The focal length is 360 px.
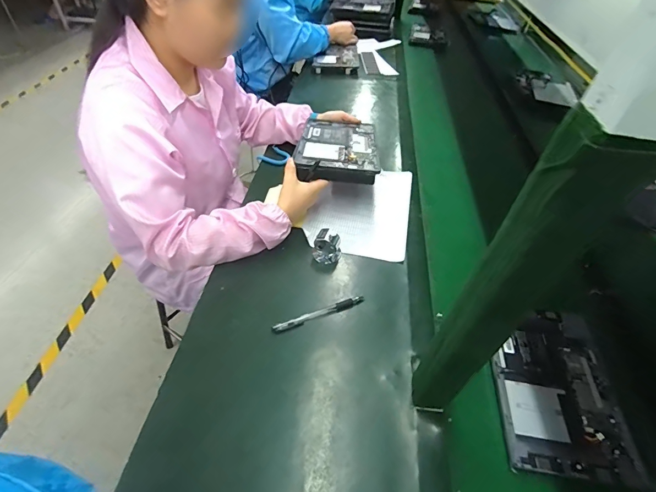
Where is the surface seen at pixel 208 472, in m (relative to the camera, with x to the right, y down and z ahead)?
(-0.153, 0.291, 0.462)

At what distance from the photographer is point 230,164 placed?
0.81 m

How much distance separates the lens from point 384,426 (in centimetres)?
47.3

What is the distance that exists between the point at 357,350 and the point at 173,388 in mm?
267

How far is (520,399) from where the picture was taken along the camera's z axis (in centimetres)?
50.7

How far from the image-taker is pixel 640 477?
1.464 ft

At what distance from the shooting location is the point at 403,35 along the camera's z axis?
5.836 feet

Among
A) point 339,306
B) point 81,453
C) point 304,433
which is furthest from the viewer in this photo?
point 81,453

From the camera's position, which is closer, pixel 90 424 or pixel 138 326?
pixel 90 424

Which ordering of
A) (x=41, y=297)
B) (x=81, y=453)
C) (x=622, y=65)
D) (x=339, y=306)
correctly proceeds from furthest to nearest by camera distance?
1. (x=41, y=297)
2. (x=81, y=453)
3. (x=339, y=306)
4. (x=622, y=65)

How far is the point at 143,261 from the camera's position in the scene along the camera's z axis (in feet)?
2.76

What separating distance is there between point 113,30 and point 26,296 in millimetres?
1930

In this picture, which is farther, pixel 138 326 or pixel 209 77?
pixel 138 326

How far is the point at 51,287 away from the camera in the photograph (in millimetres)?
1940

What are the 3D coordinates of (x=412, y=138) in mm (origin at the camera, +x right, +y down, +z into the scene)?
(237, -302, 1010)

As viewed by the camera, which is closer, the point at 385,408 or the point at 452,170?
the point at 385,408

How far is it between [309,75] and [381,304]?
1.03 m

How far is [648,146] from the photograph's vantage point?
0.20 meters

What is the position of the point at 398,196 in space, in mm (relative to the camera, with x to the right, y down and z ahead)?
(158, -111, 810)

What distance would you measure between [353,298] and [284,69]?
1.14 meters

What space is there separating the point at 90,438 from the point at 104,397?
12.9 cm

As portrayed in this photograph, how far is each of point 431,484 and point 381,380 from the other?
0.13 metres

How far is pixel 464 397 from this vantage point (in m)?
0.50
